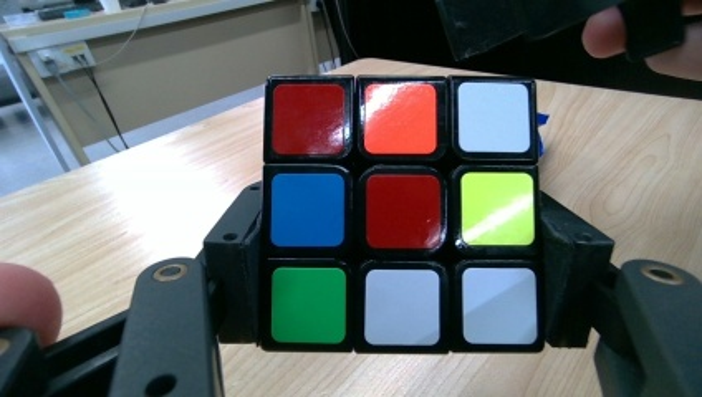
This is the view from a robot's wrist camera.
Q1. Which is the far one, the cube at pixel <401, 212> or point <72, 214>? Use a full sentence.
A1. Given the cube at pixel <401, 212> and point <72, 214>, the farther one from the lens is point <72, 214>.

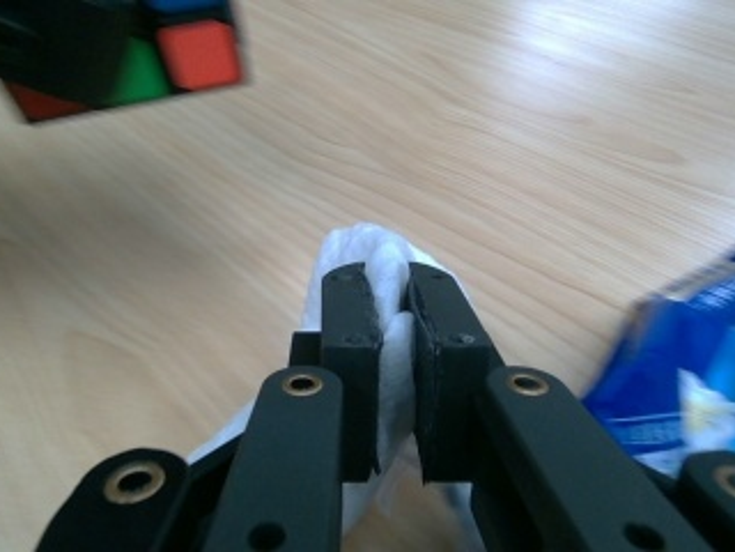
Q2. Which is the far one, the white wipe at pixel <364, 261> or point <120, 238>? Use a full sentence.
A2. Given the white wipe at pixel <364, 261> and point <120, 238>, the farther one from the lens is point <120, 238>.

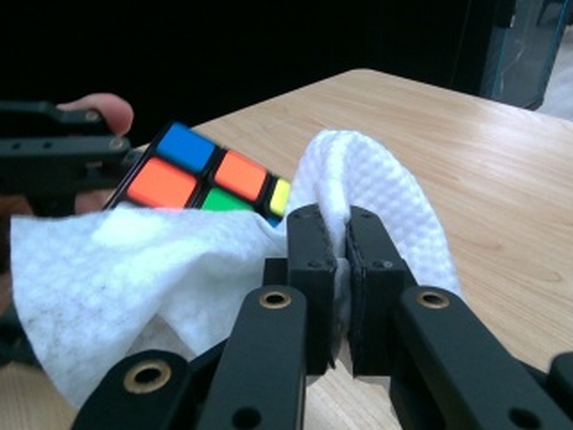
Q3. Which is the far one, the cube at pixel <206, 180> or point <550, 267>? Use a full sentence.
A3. Given the cube at pixel <206, 180> and point <550, 267>, the farther one from the lens is point <550, 267>.

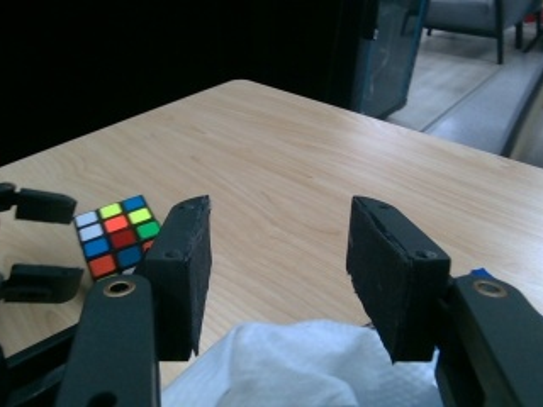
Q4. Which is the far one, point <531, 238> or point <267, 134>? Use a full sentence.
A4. Given point <531, 238> and point <267, 134>, the farther one from the lens is point <267, 134>.

